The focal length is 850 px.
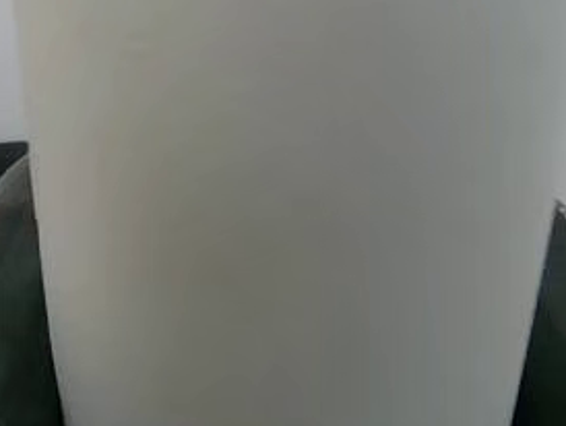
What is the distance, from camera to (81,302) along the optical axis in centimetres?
5.7

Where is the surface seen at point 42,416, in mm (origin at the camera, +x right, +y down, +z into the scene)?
(-17, 14, 59)

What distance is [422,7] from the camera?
0.058 m

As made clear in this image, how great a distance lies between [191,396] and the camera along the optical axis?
0.185 feet

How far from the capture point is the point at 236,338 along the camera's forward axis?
0.181ft

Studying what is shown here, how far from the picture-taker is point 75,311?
5.8 cm

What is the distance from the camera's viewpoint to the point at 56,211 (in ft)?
0.185

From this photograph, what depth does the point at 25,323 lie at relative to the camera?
0.200 ft

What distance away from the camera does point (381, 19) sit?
57mm

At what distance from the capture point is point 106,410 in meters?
0.059
